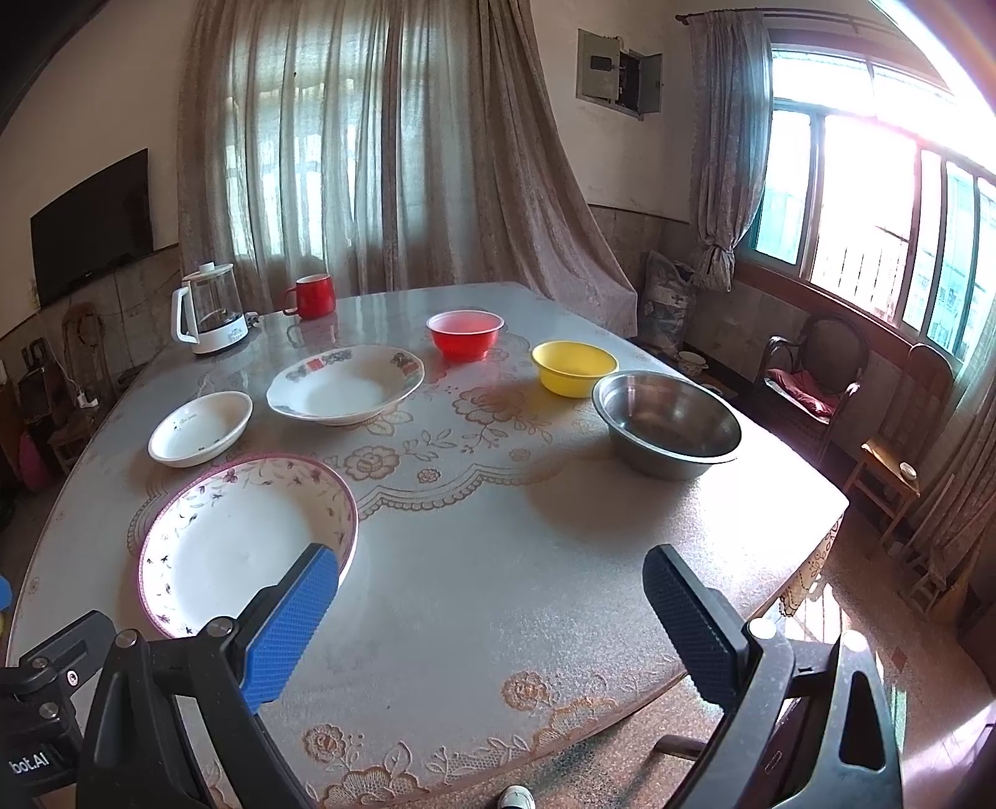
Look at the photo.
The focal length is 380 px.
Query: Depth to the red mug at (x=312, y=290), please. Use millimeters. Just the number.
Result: 700
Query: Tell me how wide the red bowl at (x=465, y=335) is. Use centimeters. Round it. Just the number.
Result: 9
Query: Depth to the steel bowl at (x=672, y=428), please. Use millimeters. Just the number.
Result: 414
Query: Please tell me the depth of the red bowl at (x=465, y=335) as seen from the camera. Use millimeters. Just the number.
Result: 513
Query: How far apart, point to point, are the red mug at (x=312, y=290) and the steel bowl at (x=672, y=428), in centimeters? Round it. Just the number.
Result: 72
